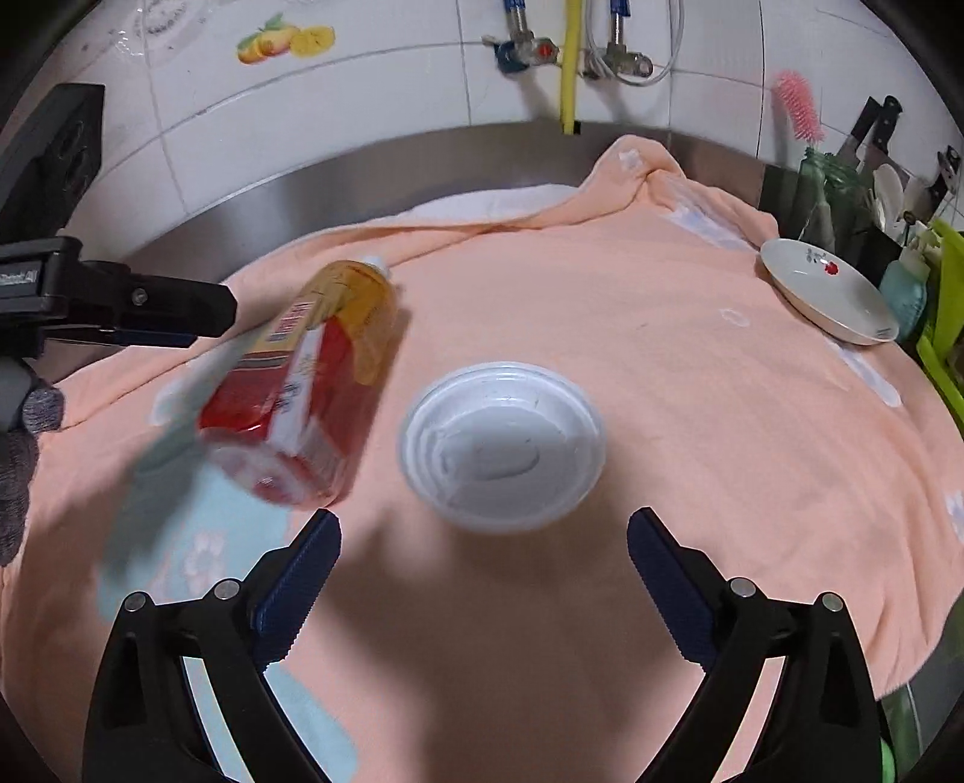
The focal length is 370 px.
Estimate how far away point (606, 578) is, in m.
0.135
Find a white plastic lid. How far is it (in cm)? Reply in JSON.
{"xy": [503, 442], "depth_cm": 17.9}
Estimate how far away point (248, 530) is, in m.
0.162
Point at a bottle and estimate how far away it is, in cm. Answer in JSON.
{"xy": [300, 385], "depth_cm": 14.0}
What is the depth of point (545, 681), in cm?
11.0
